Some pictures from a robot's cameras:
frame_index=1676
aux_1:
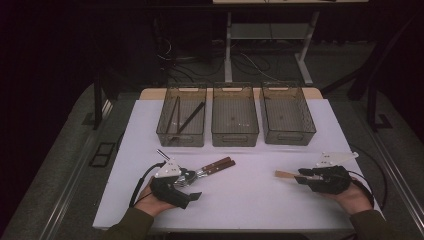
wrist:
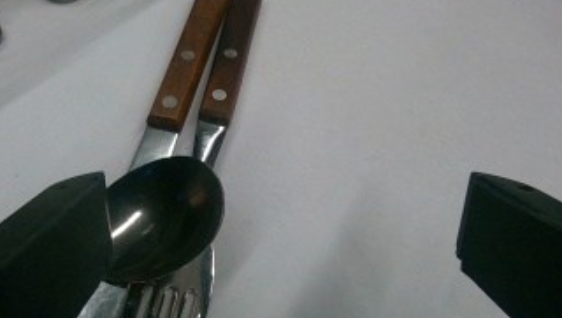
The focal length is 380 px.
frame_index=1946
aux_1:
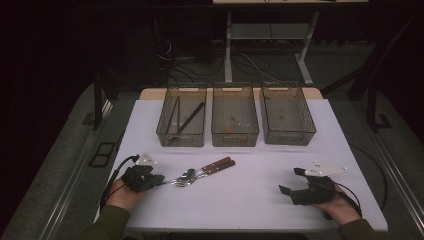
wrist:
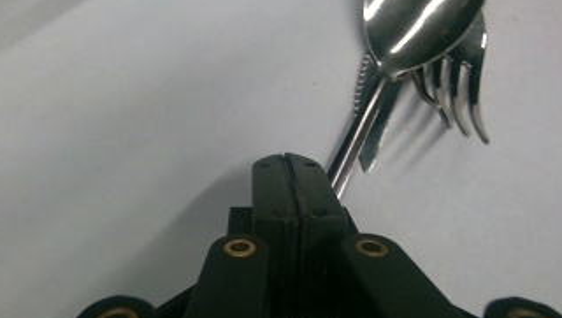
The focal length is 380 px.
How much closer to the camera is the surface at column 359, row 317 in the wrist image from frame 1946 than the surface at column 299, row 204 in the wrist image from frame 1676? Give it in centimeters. 8.1 cm
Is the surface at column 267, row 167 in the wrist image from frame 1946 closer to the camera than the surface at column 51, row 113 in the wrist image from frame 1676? yep
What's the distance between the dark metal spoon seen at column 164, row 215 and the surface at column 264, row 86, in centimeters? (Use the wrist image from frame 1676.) approx. 9.3 cm
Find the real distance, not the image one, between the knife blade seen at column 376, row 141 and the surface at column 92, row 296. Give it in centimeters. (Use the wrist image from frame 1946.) approx. 9.6 cm
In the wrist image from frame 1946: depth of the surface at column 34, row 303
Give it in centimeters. approx. 9.8 cm
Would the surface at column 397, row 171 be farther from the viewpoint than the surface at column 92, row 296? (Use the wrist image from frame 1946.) yep
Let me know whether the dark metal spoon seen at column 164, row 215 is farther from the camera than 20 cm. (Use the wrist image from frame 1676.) nope
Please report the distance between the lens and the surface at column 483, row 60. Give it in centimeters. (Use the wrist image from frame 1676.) approx. 22.3 cm
